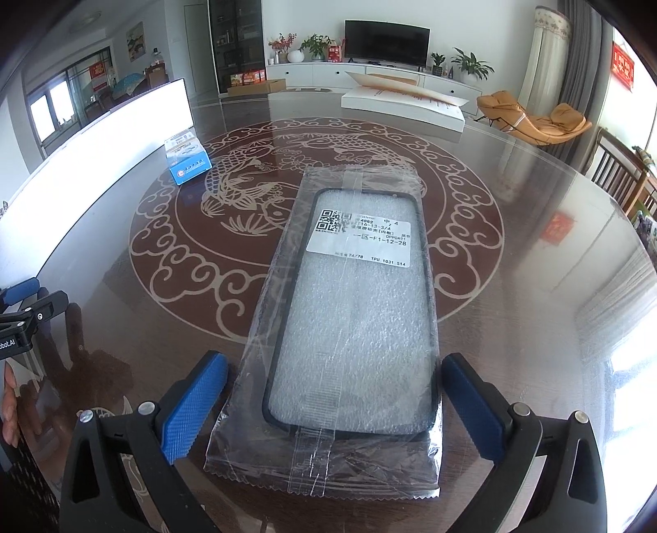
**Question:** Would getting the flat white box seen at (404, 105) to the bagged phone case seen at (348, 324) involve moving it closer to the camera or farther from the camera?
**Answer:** closer

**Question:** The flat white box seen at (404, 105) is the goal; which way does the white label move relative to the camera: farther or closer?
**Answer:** farther

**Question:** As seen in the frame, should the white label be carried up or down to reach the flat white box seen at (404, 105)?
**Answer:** up

